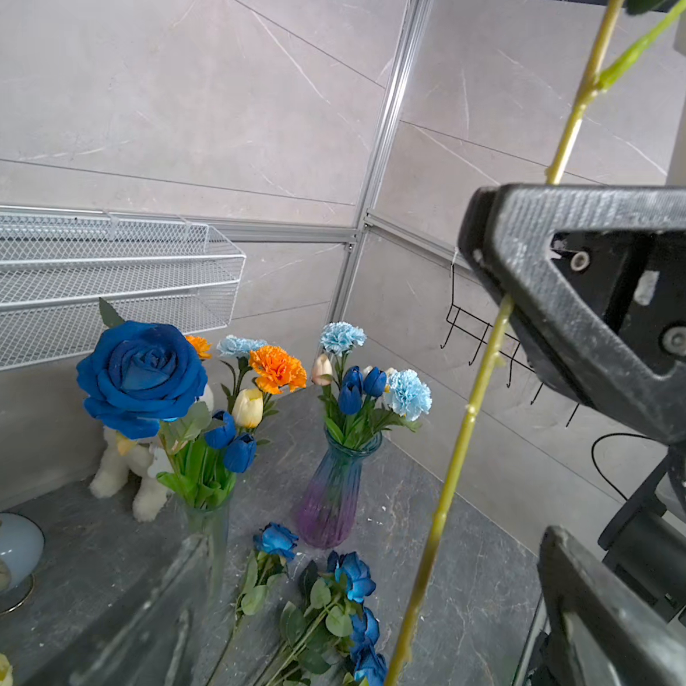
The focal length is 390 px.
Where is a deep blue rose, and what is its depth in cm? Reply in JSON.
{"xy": [140, 377], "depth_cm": 23.8}
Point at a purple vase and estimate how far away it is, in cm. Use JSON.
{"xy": [327, 511], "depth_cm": 68.1}
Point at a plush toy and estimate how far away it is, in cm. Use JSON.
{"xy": [140, 457], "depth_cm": 62.0}
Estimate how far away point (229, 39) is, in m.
0.576
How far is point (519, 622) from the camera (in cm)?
69.5
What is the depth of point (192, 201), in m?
0.649
